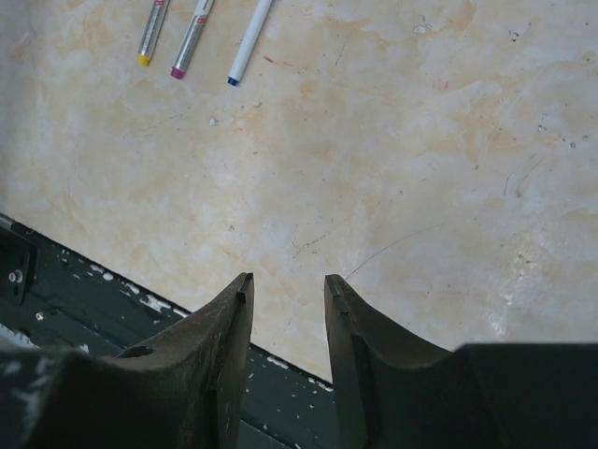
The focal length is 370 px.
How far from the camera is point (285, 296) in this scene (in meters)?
0.29

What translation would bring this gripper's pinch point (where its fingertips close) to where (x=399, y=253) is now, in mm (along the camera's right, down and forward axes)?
(75, -2, 111)

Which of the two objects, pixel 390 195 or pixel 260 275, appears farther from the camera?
pixel 260 275

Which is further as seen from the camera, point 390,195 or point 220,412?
point 390,195

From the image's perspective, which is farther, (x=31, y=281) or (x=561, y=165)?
(x=31, y=281)

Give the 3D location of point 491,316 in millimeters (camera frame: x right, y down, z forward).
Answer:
(129, 59, 242)

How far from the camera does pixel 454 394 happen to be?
3.8 cm

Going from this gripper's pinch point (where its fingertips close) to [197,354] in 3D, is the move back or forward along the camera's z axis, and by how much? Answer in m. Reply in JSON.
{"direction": "back", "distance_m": 0.080}

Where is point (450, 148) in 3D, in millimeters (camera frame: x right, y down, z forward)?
(102, -53, 244)

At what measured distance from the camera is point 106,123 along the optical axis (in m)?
0.34

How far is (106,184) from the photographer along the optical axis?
35.0 cm

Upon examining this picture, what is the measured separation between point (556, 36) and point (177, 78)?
27.2 cm

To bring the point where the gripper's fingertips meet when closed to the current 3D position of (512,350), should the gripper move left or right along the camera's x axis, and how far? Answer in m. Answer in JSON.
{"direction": "right", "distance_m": 0.024}

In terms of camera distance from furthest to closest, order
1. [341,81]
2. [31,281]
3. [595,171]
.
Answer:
[31,281]
[341,81]
[595,171]

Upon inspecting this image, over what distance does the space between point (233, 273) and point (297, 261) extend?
0.195ft

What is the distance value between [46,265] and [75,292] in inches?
1.95

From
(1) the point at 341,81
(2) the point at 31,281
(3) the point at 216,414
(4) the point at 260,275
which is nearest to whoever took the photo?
(3) the point at 216,414

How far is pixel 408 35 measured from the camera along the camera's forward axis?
248 millimetres

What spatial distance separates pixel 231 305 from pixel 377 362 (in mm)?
54

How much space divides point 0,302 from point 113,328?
0.16m

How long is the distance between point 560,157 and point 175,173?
0.29 meters

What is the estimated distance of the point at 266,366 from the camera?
11.88 inches

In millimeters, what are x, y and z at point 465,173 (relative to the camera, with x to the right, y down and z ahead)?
(111, -36, 242)

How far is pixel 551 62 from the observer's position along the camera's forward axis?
8.69 inches

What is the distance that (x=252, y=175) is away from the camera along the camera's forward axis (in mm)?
296

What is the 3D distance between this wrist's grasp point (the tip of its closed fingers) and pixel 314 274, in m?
0.14

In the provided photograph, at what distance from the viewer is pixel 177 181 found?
0.32 meters
